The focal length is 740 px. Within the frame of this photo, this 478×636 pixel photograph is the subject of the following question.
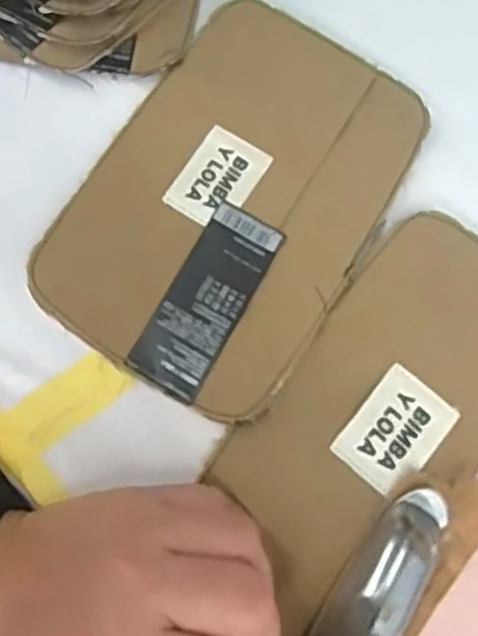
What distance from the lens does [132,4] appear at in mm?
359

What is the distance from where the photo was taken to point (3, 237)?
1.153 feet

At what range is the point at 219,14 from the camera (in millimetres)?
372

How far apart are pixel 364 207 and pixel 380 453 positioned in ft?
0.365

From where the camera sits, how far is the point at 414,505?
0.336 m

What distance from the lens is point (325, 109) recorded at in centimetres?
36.7

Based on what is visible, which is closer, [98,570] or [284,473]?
[98,570]

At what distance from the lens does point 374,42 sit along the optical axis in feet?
1.306

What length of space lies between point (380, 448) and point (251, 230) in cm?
11.0

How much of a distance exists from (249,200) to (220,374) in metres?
0.084

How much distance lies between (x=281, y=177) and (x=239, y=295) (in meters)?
0.063

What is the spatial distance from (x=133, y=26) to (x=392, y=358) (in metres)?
0.209

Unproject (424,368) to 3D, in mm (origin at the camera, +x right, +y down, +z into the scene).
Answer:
(82, 20, 353)

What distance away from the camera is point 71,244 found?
346mm

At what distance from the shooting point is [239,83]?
365 millimetres

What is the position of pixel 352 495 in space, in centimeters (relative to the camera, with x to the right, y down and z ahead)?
(4.6, 7.2, 33.9)

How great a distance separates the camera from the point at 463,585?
1.126 feet

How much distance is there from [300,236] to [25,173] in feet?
0.456

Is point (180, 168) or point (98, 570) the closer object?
point (98, 570)

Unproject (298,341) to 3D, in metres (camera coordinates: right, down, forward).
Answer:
(0.026, 0.008, 0.348)
